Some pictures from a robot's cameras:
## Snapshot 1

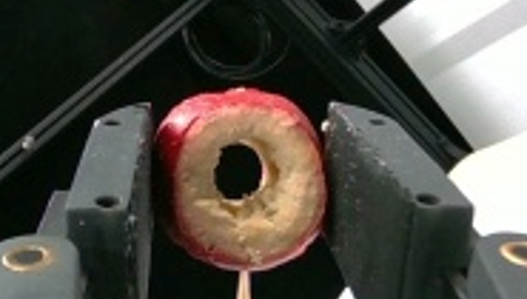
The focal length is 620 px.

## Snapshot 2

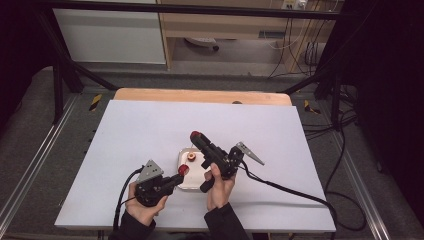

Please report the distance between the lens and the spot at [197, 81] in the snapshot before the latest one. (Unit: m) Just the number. 1.56
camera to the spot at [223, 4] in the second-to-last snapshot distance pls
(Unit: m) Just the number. 1.63
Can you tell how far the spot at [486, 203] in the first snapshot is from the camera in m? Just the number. 0.51
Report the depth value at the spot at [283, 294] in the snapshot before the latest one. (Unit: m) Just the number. 1.46
